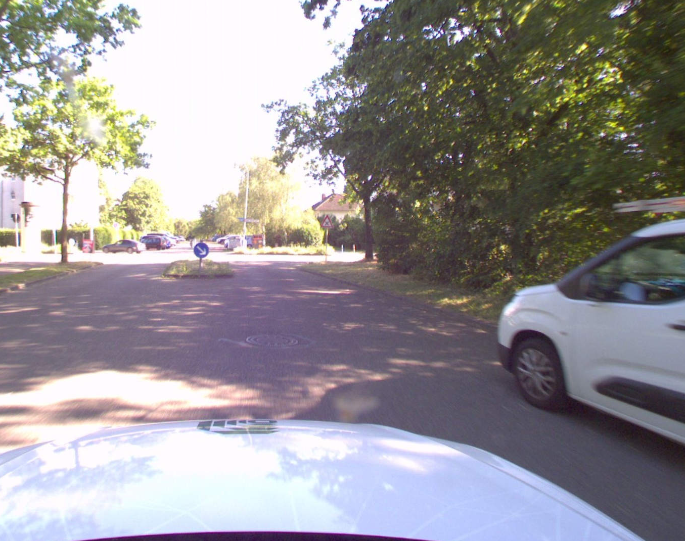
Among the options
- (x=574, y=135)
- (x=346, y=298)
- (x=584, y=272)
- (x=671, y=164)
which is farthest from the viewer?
(x=346, y=298)

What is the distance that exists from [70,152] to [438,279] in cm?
1721

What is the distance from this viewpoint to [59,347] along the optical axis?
20.5 ft

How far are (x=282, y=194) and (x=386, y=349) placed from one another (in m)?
44.7

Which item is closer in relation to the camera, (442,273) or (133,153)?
(442,273)

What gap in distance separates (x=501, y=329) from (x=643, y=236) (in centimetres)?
169

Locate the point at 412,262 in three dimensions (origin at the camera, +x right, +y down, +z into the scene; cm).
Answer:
(201, -29, 1665)

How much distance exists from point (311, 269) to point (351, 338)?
1524 cm

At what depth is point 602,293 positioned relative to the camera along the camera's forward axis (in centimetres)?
449

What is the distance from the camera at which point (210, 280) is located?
53.4 feet

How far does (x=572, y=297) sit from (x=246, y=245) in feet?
170

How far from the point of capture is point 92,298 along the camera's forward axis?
11.4m

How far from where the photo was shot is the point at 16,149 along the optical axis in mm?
18483

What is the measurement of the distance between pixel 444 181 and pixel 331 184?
17.1m

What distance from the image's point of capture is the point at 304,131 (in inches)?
1128

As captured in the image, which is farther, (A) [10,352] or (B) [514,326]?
(A) [10,352]

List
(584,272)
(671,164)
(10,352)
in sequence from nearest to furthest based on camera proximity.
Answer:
(584,272) < (10,352) < (671,164)

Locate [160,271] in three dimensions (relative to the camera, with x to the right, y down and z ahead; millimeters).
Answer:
(-8115, 75, 20501)

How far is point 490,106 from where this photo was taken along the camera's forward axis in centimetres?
1044

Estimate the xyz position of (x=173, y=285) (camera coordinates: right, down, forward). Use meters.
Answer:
(-5.36, 0.47, 14.68)

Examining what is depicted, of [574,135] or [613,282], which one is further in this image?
[574,135]

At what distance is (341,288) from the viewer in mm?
15578

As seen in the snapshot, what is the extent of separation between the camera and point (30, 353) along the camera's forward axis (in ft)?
19.5
